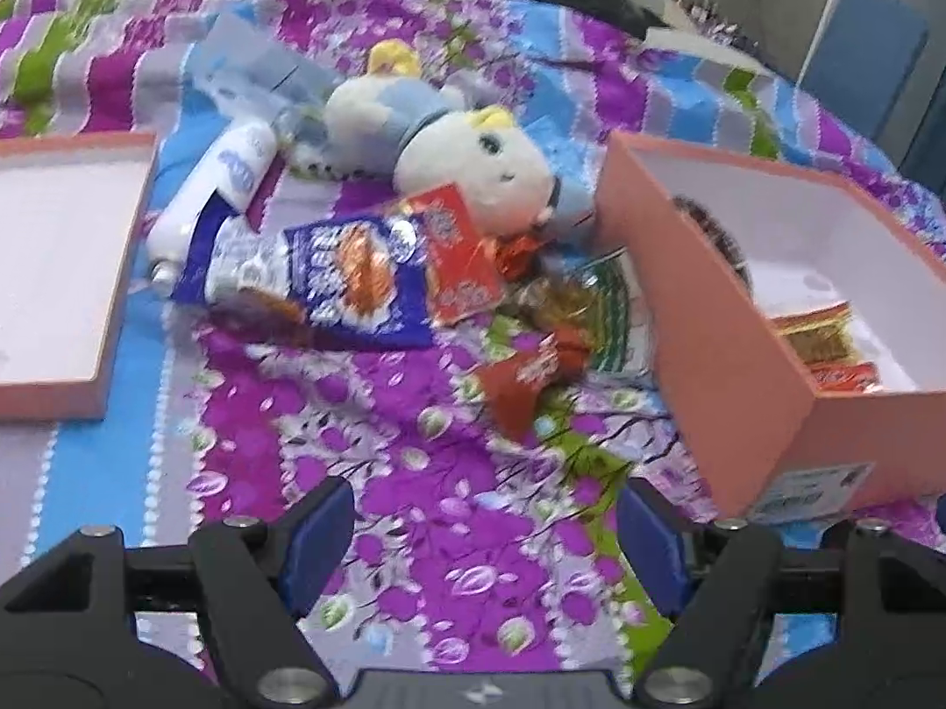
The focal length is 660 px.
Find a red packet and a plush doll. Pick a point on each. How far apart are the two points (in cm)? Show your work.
Red packet: pixel (458, 253), depth ≈ 49.6 cm
Plush doll: pixel (472, 161), depth ≈ 51.5 cm
Difference in the image plane ≈ 7.8 cm
Depth difference = 51.5 − 49.6 = 1.9 cm
Total distance = √(difference in the image plane² + depth difference²) = √(7.8² + 1.9²) = 8.0 cm
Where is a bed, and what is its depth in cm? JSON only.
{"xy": [401, 490], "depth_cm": 36.4}
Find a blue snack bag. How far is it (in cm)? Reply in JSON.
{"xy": [349, 280], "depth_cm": 45.2}
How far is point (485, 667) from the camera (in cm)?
28.1
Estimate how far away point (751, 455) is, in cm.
35.8
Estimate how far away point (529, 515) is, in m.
0.361
